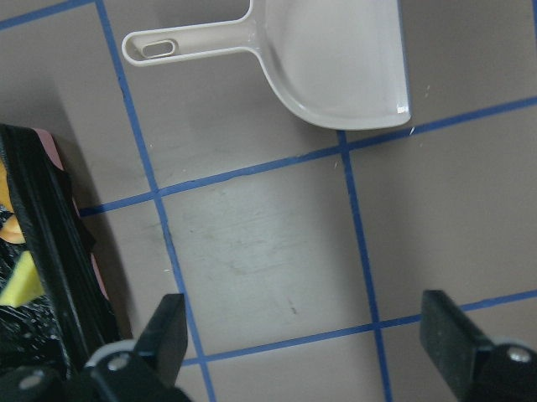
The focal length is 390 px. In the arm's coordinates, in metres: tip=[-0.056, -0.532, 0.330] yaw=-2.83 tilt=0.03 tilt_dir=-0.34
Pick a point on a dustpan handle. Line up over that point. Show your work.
Dustpan handle: pixel (157, 46)
Where the gripper would land: (297, 181)
Error right in the image ~ -0.133 m
Error up in the image ~ 0.145 m
Image right, in the arm's axes = (cos(yaw), sin(yaw)) = (cos(-2.83), sin(-2.83)) = (-0.952, -0.307)
Image up, in the arm's axes = (-sin(yaw), cos(yaw)) = (0.307, -0.952)
Move = error right * image right + error up * image up = -0.133 * (-0.952, -0.307) + 0.145 * (0.307, -0.952) = (0.171, -0.097) m
Target = tip + move = (-0.056, -0.532) + (0.171, -0.097) = (0.115, -0.629) m
Distance to move = sqrt(0.171**2 + (-0.097)**2) = 0.197 m
Already lined up (within 0.02 m)? 0.197 >= 0.02, so no
